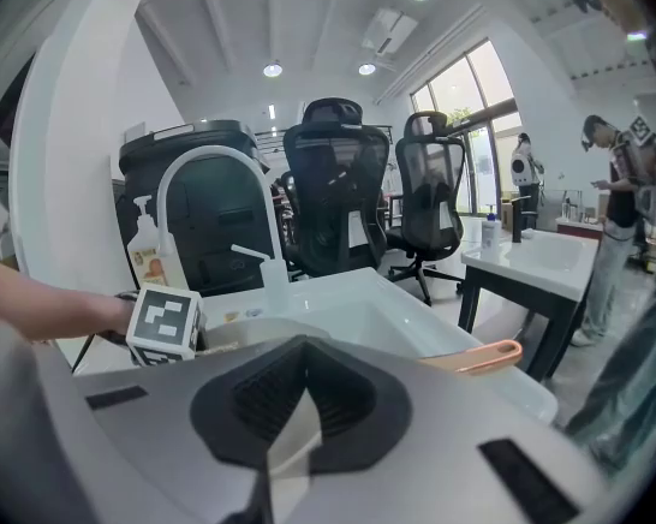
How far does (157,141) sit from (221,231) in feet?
1.151

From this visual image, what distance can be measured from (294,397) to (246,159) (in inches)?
14.04

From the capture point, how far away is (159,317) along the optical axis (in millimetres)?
132

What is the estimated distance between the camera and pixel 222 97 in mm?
3199

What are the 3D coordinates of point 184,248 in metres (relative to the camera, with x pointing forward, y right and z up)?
(0.476, -0.455, 0.039)

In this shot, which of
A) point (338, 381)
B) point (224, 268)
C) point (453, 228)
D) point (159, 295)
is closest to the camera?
point (338, 381)

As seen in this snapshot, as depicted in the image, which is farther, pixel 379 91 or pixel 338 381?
pixel 379 91

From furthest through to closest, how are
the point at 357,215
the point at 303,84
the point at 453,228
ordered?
the point at 303,84 > the point at 453,228 > the point at 357,215

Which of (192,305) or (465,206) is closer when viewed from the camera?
(192,305)

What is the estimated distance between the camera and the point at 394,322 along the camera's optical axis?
12.20 inches

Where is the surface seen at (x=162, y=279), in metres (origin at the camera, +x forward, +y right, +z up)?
(0.292, -0.341, -0.042)

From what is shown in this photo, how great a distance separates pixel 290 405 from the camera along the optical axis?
0.294 feet

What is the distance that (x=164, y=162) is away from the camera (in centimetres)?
39.2

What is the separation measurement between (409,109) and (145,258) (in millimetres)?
6590

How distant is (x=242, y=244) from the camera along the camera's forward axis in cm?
56.6

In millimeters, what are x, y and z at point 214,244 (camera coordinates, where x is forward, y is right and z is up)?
(521, -366, 53)

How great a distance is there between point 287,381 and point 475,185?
553.6 centimetres

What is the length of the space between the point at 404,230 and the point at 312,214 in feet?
1.888

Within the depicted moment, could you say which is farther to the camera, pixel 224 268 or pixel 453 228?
pixel 453 228

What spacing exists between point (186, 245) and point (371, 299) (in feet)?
1.853

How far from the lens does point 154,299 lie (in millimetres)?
137

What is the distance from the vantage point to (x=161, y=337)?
126 mm

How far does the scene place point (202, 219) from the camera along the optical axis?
19.22 inches
